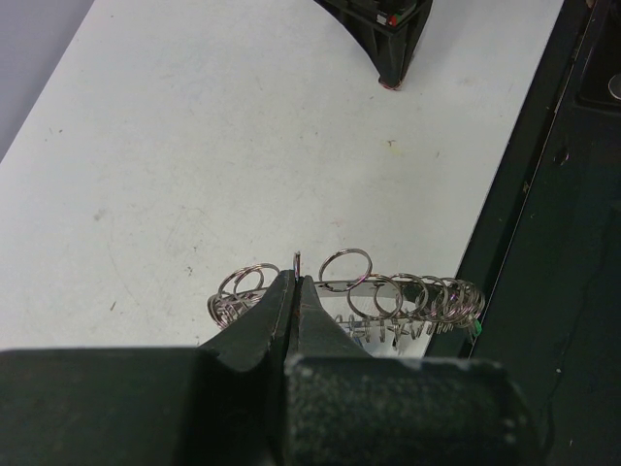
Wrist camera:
Prompt: How far off is pixel column 604, row 218 from whoever took this picture?
Response: 31.8 cm

Prompt: Need the closer of pixel column 141, row 339 and pixel column 122, row 197 to the camera.
Response: pixel column 141, row 339

Prompt: is pixel column 87, row 324 further away than 70 cm from cam
Yes or no?
Response: no

Prompt: When you look at this photo, can you tell me which of the two, pixel column 319, row 247 or pixel column 566, row 276, is positioned farther away from the camera that took it?
Response: pixel column 319, row 247

